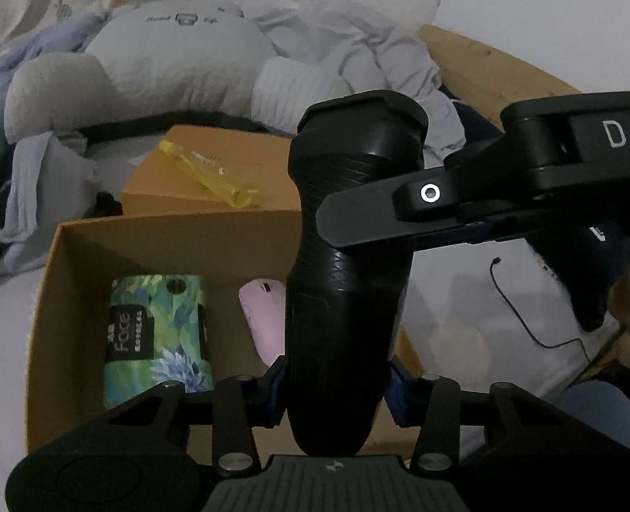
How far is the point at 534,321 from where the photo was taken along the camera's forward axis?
0.451 metres

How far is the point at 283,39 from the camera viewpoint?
81.1cm

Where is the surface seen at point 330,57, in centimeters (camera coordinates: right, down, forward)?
(3.3, -55.7, 82.1)

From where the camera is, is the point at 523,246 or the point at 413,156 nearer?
the point at 413,156

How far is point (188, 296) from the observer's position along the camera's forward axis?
292mm

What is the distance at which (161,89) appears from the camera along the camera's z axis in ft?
1.743

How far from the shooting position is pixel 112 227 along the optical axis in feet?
0.855

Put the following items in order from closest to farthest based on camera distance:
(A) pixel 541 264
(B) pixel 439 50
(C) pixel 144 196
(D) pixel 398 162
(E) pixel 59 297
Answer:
(D) pixel 398 162 → (E) pixel 59 297 → (C) pixel 144 196 → (A) pixel 541 264 → (B) pixel 439 50

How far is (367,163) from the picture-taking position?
0.325 feet

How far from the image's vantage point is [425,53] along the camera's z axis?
1.095 m

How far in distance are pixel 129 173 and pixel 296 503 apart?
58.9cm

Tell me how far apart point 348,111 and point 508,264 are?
559mm

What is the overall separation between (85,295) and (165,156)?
265 millimetres

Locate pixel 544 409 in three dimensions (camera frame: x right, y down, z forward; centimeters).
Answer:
(6.1, 4.0, 6.7)

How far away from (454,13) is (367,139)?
5.135 feet

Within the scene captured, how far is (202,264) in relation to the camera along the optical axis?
33.6 cm

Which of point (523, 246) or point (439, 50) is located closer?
point (523, 246)

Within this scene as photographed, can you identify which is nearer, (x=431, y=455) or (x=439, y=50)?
(x=431, y=455)

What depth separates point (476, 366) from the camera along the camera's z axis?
1.215ft

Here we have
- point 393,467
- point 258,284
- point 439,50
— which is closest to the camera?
point 393,467

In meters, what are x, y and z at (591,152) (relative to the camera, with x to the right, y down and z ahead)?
(0.050, -0.021, 0.044)

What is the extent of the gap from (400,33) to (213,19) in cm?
76.4

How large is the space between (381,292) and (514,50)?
1304 millimetres
